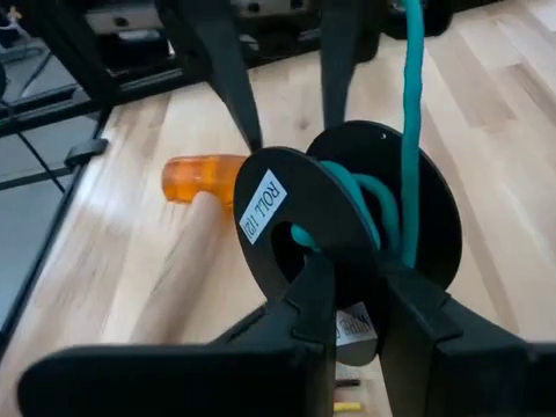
estimated 3D distance, pixel column 382, row 51 to the small black round spool at pixel column 344, row 220 (mm) ... 448
Euclidean pixel column 268, row 207–pixel column 100, row 276 (mm) ... 319
the small black round spool at pixel column 344, row 220 z distance from camera (mm) ... 88
estimated depth of the labelled disc at pixel column 278, row 209 (mm) ... 106
closer: pixel column 382, row 51 or pixel column 491, row 122 ... pixel column 491, row 122
distance from pixel column 133, row 372 to the labelled disc at pixel column 278, row 209 (mm) ... 73
camera depth of pixel column 374, row 383 (mm) ... 237
